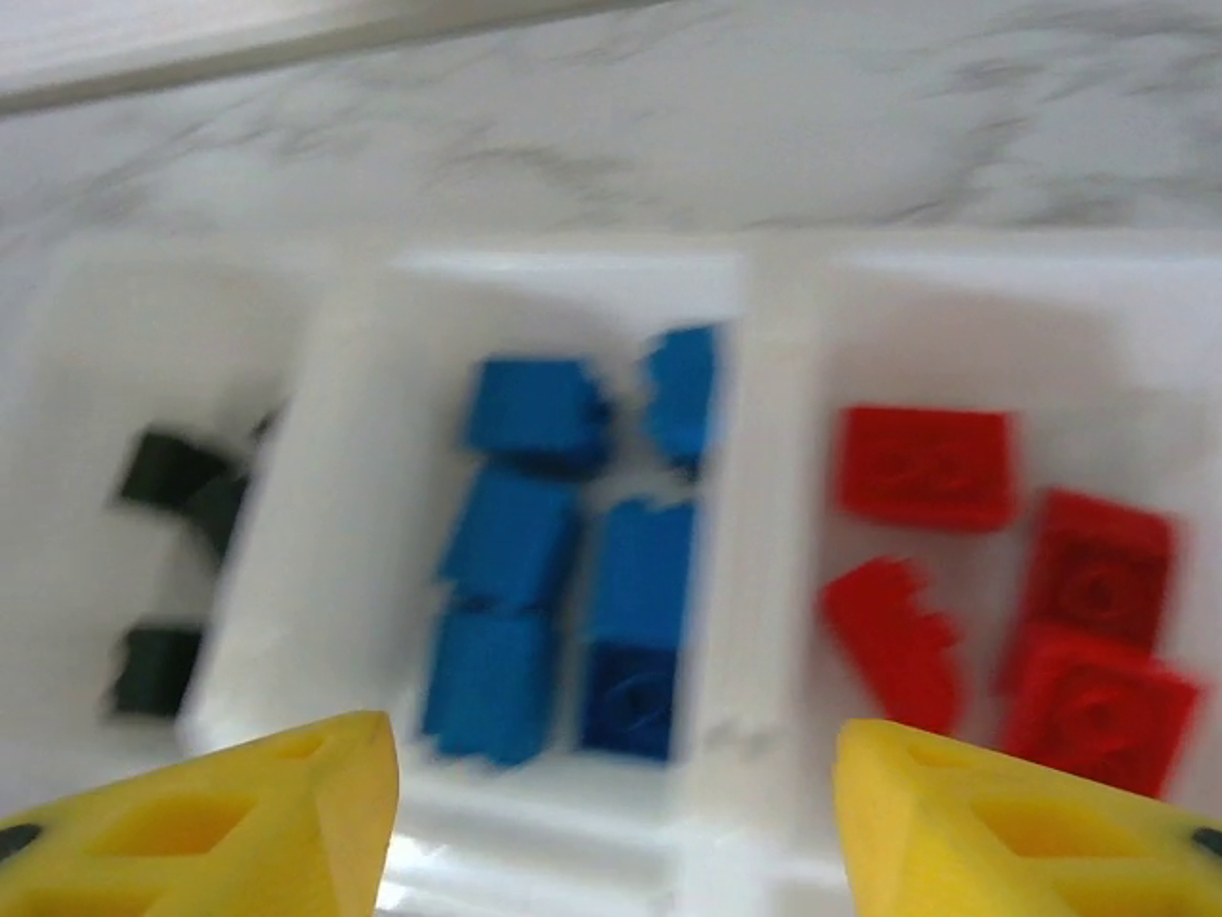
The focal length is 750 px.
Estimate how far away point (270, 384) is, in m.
0.307
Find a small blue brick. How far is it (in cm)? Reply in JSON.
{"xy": [510, 553], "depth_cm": 22.4}
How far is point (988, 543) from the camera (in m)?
0.225
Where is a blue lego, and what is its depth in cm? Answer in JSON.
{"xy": [541, 411], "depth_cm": 23.8}
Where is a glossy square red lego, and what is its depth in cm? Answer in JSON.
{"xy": [919, 467], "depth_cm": 21.6}
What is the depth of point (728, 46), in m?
0.319
